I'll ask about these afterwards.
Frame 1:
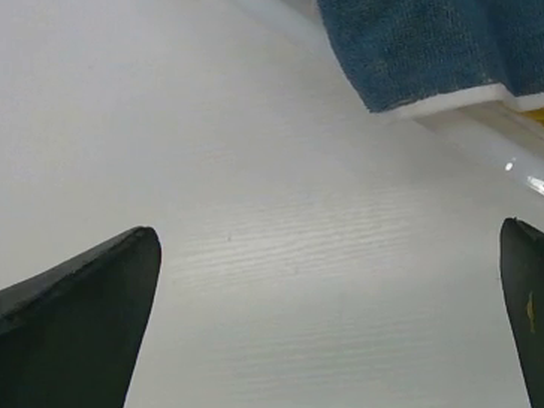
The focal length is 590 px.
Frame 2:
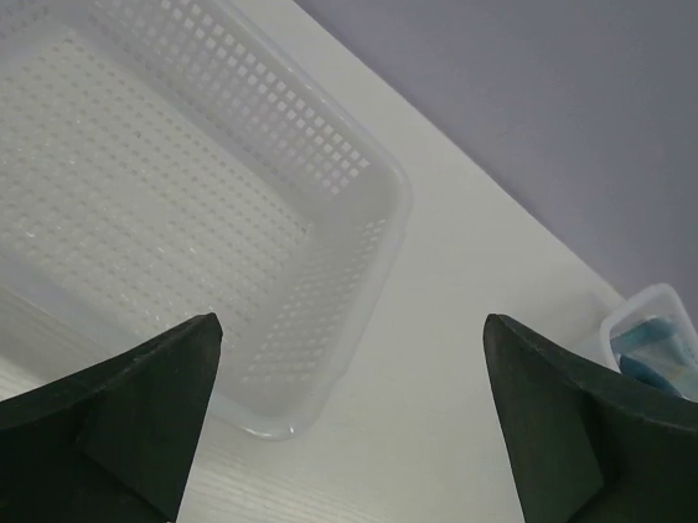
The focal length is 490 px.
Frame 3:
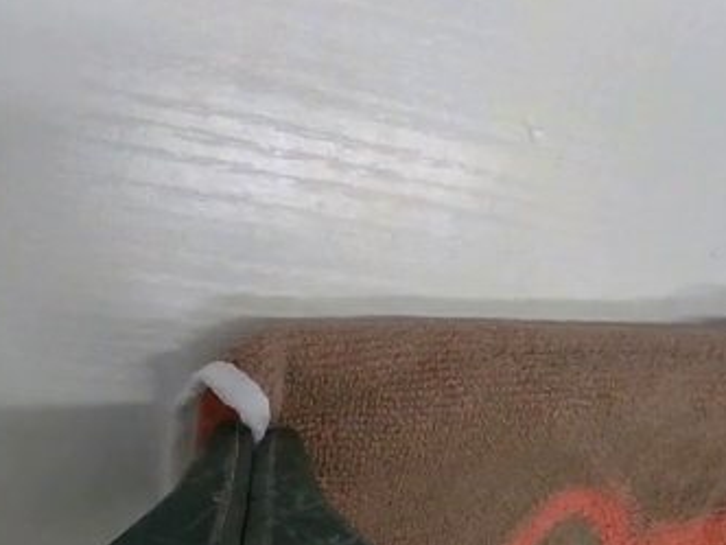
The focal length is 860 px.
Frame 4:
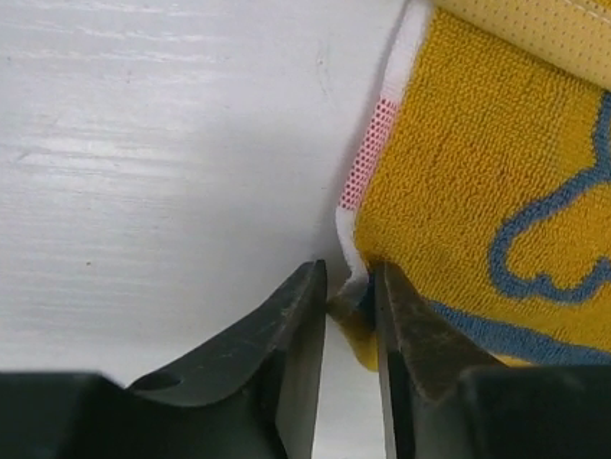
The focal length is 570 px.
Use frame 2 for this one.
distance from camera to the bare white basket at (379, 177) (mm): 428
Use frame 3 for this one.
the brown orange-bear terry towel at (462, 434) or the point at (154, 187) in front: point at (154, 187)
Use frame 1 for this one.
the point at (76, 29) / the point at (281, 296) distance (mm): 253
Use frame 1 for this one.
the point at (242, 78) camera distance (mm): 387
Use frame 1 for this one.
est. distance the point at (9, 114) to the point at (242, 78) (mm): 196
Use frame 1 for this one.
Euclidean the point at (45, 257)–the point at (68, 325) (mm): 355
